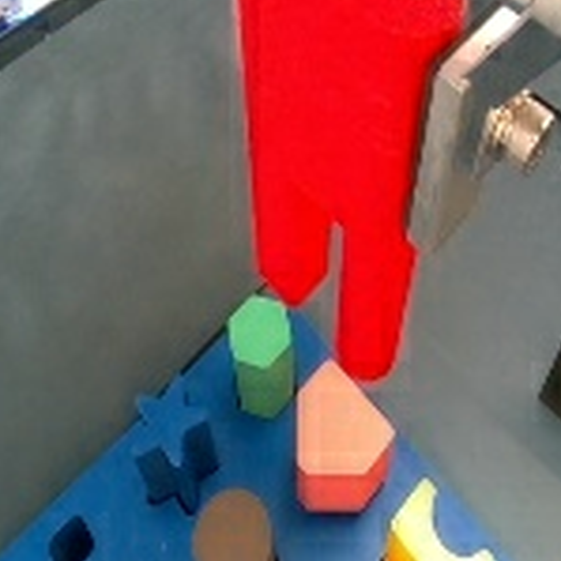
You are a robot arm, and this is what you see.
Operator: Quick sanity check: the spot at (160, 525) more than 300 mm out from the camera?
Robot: Yes
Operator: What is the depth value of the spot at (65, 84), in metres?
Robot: Approximately 0.417 m
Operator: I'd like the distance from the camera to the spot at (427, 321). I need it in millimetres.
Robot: Approximately 480 mm
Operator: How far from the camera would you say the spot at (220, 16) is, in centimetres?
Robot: Approximately 47.1 cm
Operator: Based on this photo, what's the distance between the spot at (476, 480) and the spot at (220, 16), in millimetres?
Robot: Approximately 330 mm
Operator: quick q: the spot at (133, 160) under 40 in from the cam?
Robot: Yes
